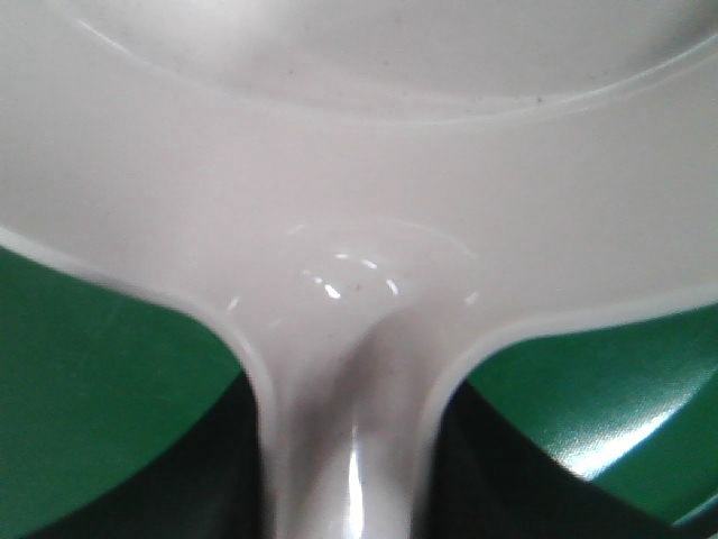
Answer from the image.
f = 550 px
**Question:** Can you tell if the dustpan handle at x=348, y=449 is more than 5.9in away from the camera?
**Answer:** Nope.

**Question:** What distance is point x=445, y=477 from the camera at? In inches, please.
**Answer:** 3.2in.

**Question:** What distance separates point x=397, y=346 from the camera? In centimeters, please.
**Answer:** 9.9cm.

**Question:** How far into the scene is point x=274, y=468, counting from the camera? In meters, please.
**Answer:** 0.090m.

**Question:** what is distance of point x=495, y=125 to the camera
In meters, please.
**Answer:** 0.127m.

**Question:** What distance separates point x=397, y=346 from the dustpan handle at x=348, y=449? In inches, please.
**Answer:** 0.8in.

